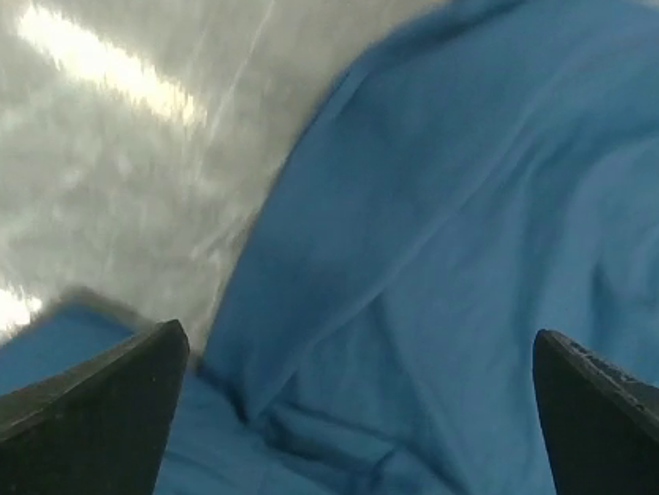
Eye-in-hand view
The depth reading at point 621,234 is 40.6 cm.
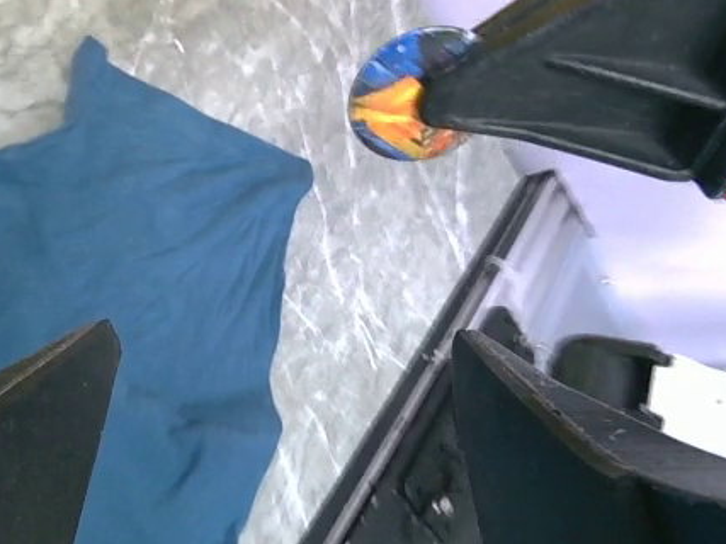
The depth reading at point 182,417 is 35.7 cm.
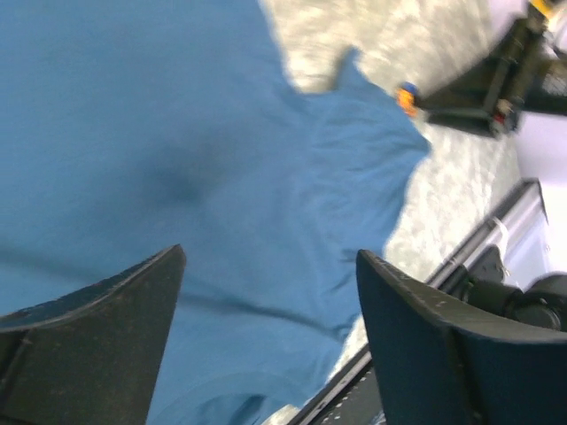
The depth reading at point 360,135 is 37.5 cm.
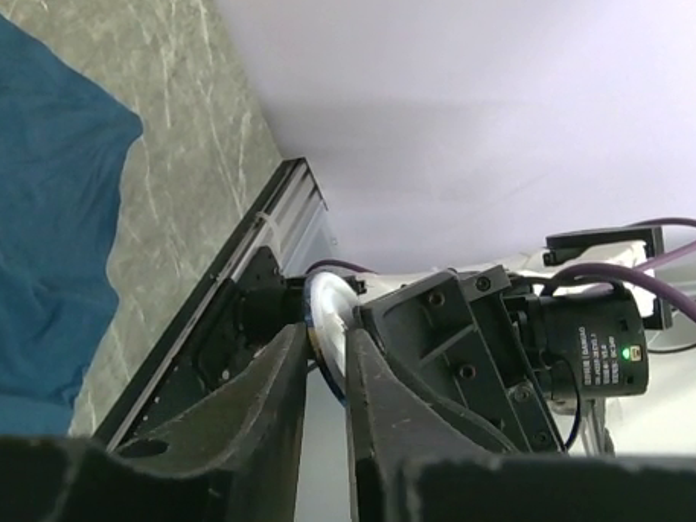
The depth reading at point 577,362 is 29.8 cm.
